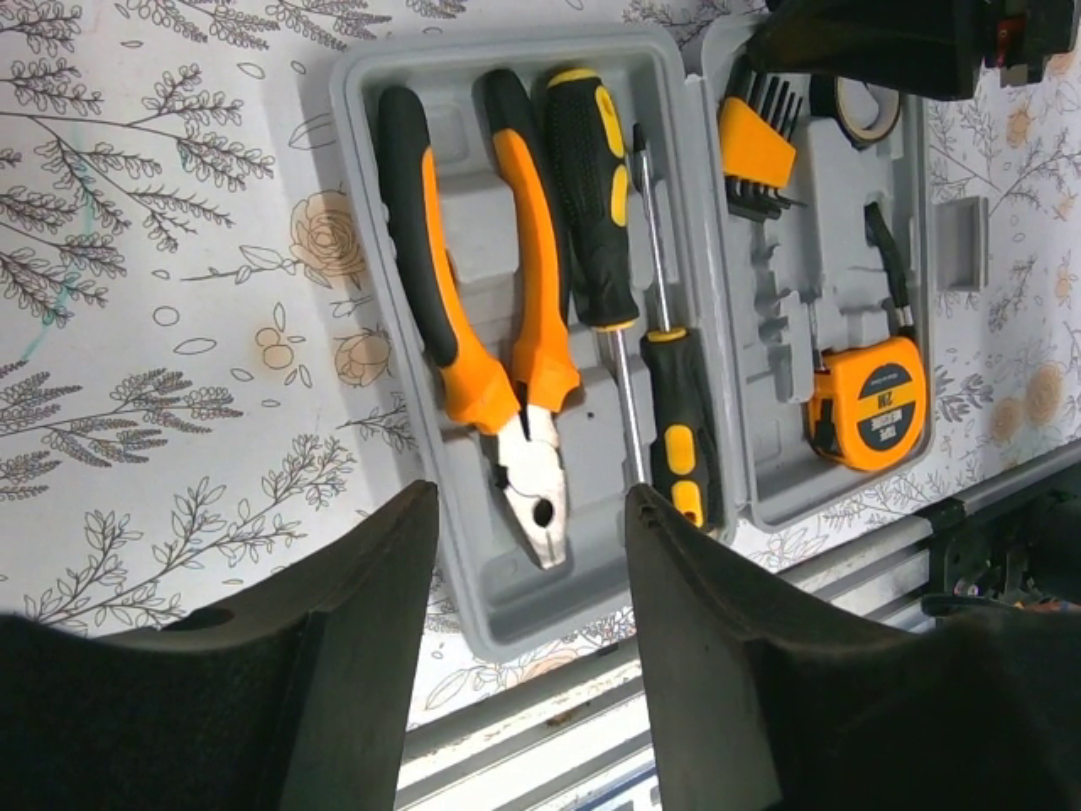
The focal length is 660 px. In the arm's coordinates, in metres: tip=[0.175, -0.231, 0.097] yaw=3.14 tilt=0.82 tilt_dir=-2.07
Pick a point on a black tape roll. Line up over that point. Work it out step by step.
Black tape roll: at (831, 102)
Spot straight below the gripper: (433, 439)
Error right in the picture ≈ 0.172 m
Error up in the picture ≈ 0.123 m
Picture right, in the arm's axes = (cos(yaw), sin(yaw)) = (cos(3.14), sin(3.14)) = (-1.000, 0.002)
Picture up, in the arm's axes = (-sin(yaw), cos(yaw)) = (-0.002, -1.000)
Move = error right × picture right + error up × picture up = 0.172 × (-1.000, 0.002) + 0.123 × (-0.002, -1.000) = (-0.172, -0.123) m
Target = tip + move = (0.175, -0.231) + (-0.172, -0.123) = (0.003, -0.354) m
Distance to move = √((-0.172)² + (-0.123)²) = 0.211 m
Lined up to begin with (within 0.02 m)? 0.211 ≥ 0.02, so no
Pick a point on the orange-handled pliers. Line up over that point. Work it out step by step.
Orange-handled pliers: at (482, 397)
Spot straight below the gripper: (433, 439)
Error right in the picture ≈ 0.015 m
Error up in the picture ≈ 0.013 m
Picture right, in the arm's axes = (cos(yaw), sin(yaw)) = (cos(3.14), sin(3.14)) = (-1.000, 0.002)
Picture up, in the arm's axes = (-sin(yaw), cos(yaw)) = (-0.002, -1.000)
Move = error right × picture right + error up × picture up = 0.015 × (-1.000, 0.002) + 0.013 × (-0.002, -1.000) = (-0.015, -0.013) m
Target = tip + move = (0.175, -0.231) + (-0.015, -0.013) = (0.160, -0.244) m
Distance to move = √((-0.015)² + (-0.013)²) = 0.01985 m
Lined up to begin with (within 0.02 m)? 0.01985 < 0.02, so yes
